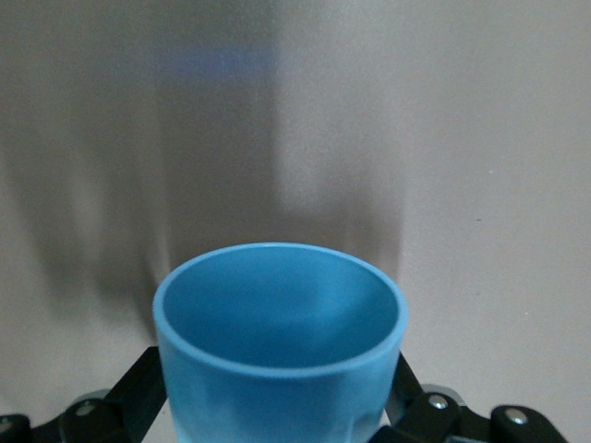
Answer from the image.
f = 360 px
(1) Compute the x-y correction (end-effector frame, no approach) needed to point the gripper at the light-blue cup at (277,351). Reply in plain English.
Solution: Jog 0.002 metres right and 0.004 metres up.
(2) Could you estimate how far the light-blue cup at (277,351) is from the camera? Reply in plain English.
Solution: 0.158 metres.
